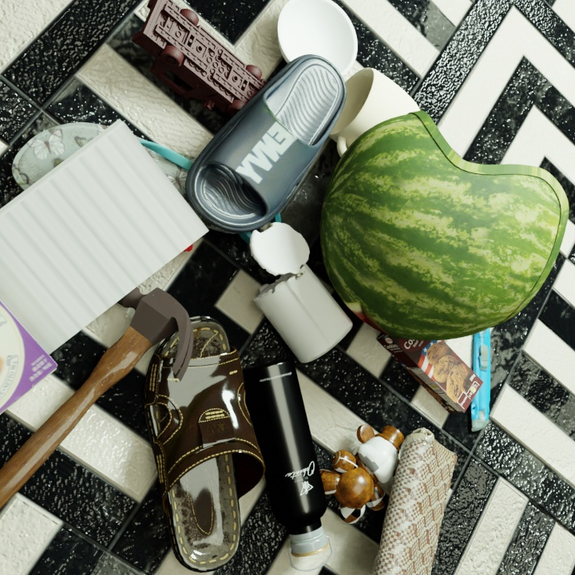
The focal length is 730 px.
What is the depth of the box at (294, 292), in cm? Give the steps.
Opposite edges: (254, 230), (325, 354)
Actual size across the view ≈ 16.2 cm
Size in the image = √((325 - 254)² + (354 - 230)²) = 143 px
Distance from the camera = focal length · actual size / size in the image = 730 · 16.2 / 143 = 82.7 cm
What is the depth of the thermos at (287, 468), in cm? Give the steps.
Opposite edges: (267, 365), (315, 574)
Actual size across the view ≈ 24.0 cm
Size in the image = √((315 - 267)² + (574 - 365)²) = 214 px
Distance from the camera = focal length · actual size / size in the image = 730 · 24.0 / 214 = 81.9 cm
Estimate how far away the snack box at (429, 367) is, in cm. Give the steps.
Opposite edges: (381, 332), (462, 412)
Actual size across the view ≈ 14.4 cm
Size in the image = √((462 - 381)² + (412 - 332)²) = 114 px
Distance from the camera = focal length · actual size / size in the image = 730 · 14.4 / 114 = 92.2 cm
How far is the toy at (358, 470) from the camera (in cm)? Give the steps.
Opposite edges: (359, 426), (359, 519)
Actual size across the view ≈ 10.9 cm
Size in the image = 519 - 426 = 93 px
Distance from the camera = focal length · actual size / size in the image = 730 · 10.9 / 93 = 85.6 cm
